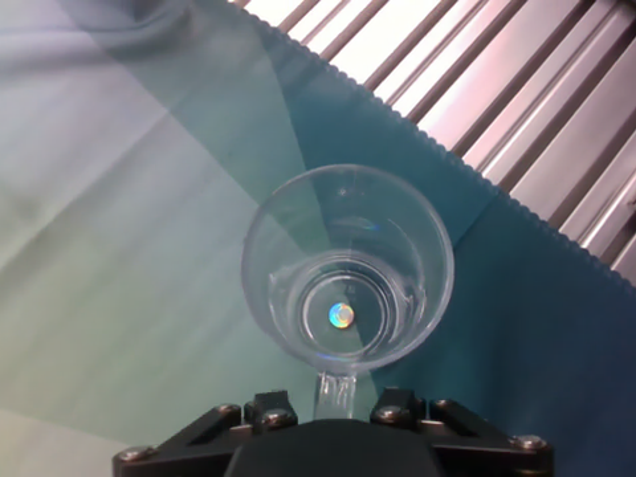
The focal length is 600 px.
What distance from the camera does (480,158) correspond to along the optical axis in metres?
0.41

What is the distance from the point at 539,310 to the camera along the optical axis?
0.37 metres

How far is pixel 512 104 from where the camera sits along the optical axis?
420 mm

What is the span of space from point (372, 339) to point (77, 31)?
1.042ft

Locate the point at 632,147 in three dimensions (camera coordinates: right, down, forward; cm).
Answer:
(21.8, -6.3, 40.6)

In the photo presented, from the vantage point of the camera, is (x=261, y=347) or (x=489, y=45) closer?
(x=261, y=347)

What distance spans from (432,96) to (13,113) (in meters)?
0.29

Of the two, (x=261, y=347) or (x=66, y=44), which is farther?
(x=66, y=44)

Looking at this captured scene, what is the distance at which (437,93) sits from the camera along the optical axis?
1.391 ft

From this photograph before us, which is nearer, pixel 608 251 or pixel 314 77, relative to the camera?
pixel 608 251

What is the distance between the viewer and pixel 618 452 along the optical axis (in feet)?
1.13

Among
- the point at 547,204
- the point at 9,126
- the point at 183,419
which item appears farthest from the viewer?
the point at 9,126

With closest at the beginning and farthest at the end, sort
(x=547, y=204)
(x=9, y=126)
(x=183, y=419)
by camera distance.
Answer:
(x=183, y=419) → (x=547, y=204) → (x=9, y=126)

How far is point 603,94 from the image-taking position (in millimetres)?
420

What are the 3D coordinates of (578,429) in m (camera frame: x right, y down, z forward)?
(0.154, 0.113, 0.350)

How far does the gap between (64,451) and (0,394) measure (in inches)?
2.09

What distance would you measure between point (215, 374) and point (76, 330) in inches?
3.59

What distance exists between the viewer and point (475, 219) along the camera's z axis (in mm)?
392

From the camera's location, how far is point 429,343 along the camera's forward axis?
368 millimetres

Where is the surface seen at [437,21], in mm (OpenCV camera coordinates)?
(90, -162, 443)

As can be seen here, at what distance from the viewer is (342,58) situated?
1.430 feet

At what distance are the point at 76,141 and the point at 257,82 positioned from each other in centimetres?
13.1

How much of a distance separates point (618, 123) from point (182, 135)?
30.5 centimetres
